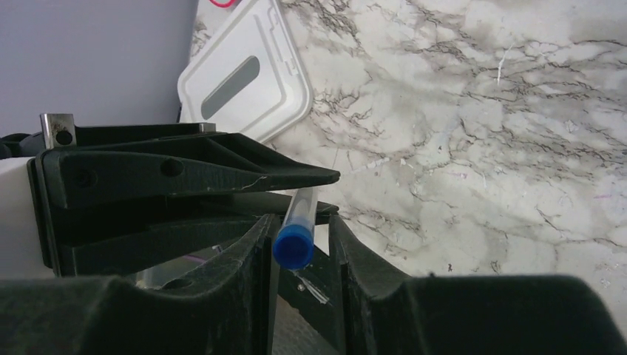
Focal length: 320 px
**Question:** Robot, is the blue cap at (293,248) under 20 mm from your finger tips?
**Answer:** no

